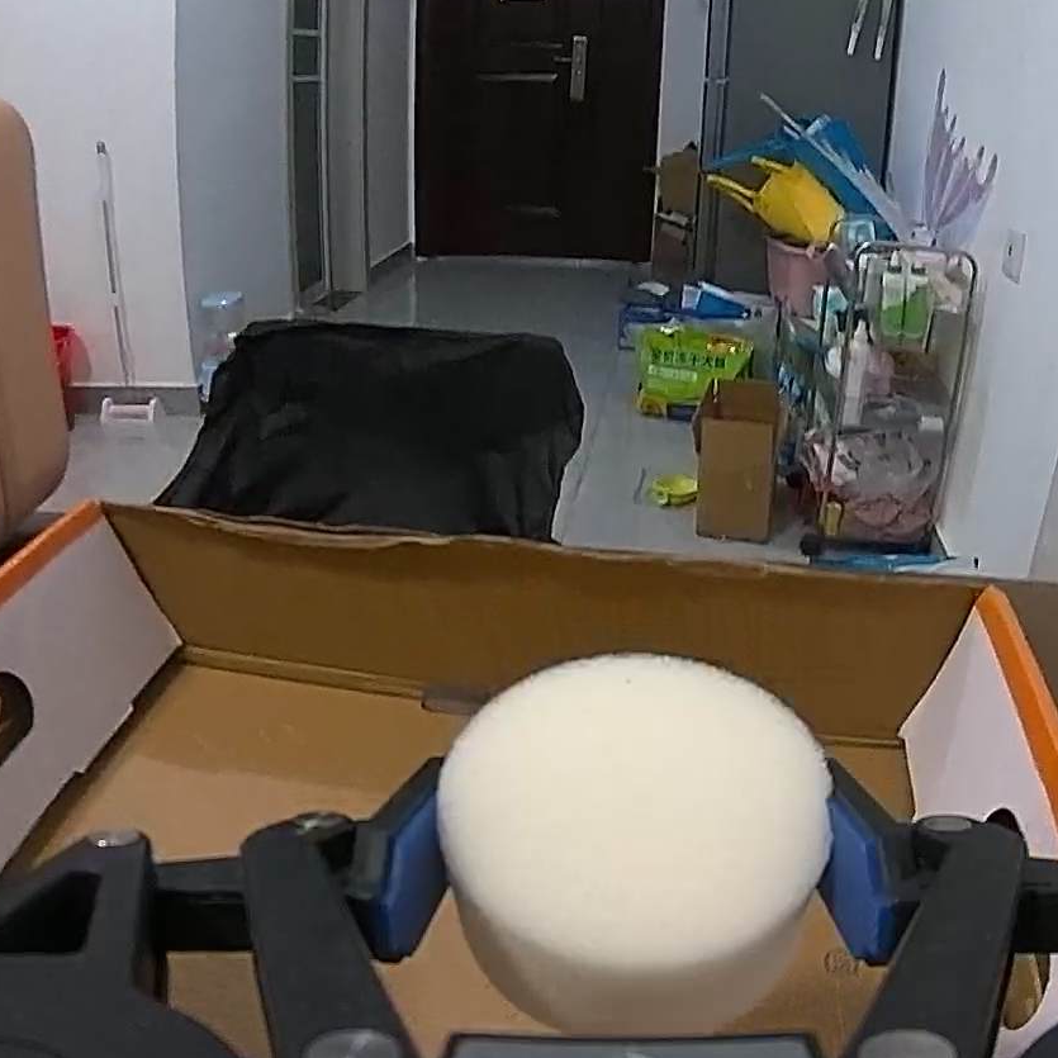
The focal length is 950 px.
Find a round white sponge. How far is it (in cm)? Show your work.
Pixel: (635, 812)
Opposite edges: (442, 845), (829, 845)
Apparent size = 829 - 442 = 387 px
Real size ≈ 4.9 cm
Distance from the camera = focal length × real size / apparent size = 950 × 4.9 / 387 = 12.0 cm
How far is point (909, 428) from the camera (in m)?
1.890
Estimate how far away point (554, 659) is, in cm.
33.4
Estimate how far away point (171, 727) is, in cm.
31.4
